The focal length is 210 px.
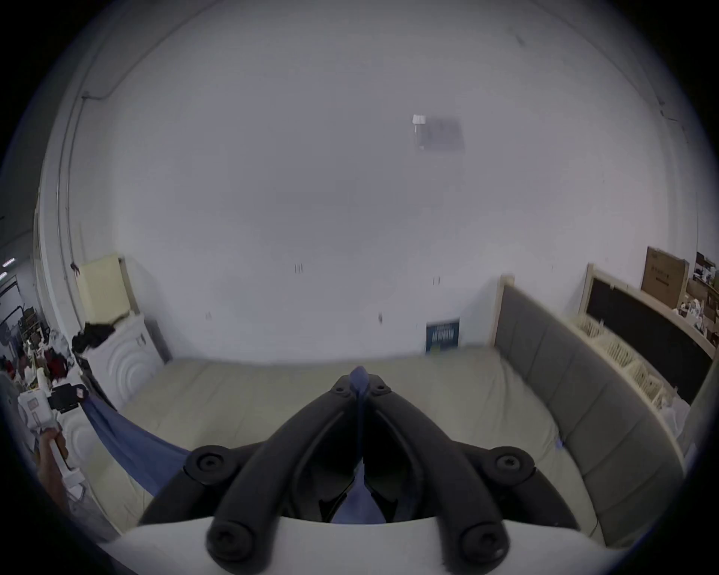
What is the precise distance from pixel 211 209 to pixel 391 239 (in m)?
0.884

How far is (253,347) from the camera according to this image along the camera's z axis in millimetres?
1104

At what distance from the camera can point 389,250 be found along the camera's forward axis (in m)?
0.891

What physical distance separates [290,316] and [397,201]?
733mm

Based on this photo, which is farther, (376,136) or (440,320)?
(440,320)

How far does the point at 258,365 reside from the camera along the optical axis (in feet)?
3.370

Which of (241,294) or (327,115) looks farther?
(241,294)

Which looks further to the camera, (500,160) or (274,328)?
(274,328)

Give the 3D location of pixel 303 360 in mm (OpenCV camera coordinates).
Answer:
(-300, 393, 1076)

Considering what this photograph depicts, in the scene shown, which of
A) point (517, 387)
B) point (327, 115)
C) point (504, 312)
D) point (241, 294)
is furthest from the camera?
point (241, 294)

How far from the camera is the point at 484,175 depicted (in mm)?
748

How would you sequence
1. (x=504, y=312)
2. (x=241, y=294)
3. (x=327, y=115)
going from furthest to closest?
(x=241, y=294), (x=504, y=312), (x=327, y=115)

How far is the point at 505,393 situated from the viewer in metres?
0.604

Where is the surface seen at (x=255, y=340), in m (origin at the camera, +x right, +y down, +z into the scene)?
(-0.585, 0.300, 1.086)

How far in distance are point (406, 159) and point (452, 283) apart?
1.913ft

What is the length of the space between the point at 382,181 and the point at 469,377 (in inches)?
34.53

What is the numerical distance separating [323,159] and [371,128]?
0.774ft

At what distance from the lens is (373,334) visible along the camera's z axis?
1036 mm

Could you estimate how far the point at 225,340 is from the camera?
1.106 meters

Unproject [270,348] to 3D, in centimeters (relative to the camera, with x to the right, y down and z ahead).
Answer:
(-49.7, 34.0, 109.6)

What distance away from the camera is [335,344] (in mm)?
1064

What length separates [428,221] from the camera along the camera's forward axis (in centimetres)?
83.9

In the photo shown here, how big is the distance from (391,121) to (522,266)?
0.924 meters
